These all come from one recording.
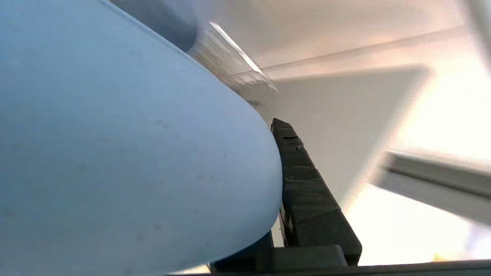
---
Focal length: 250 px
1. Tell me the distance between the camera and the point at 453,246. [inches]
17.2
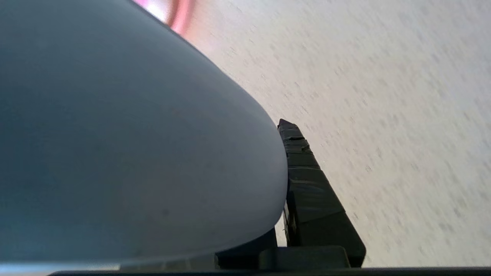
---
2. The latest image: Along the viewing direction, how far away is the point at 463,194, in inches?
6.2
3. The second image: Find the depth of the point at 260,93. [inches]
10.5
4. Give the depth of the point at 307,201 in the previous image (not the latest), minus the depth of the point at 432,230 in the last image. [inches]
-3.4
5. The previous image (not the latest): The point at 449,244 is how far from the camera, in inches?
17.4
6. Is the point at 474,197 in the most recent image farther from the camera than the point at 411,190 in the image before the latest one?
No.
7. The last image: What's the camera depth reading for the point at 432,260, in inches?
6.6
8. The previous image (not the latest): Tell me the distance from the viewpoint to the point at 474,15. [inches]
8.4
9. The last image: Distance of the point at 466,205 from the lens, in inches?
6.2
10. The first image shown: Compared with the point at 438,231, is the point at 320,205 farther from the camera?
No.
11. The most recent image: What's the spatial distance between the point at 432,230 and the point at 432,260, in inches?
0.9
